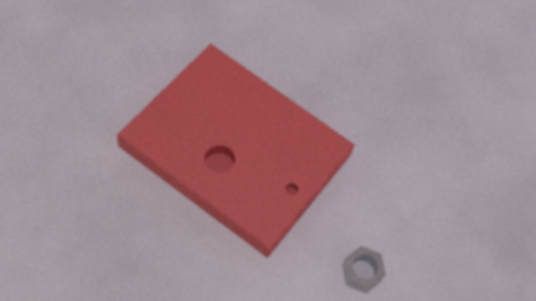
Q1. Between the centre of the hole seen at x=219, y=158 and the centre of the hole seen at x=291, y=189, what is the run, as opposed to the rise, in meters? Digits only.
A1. 0.027

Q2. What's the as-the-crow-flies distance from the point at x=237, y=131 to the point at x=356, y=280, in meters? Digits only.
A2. 0.067

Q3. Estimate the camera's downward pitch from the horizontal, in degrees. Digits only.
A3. 63

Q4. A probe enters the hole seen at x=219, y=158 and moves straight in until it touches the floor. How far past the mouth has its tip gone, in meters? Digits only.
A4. 0.006

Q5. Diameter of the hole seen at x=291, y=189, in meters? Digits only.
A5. 0.004

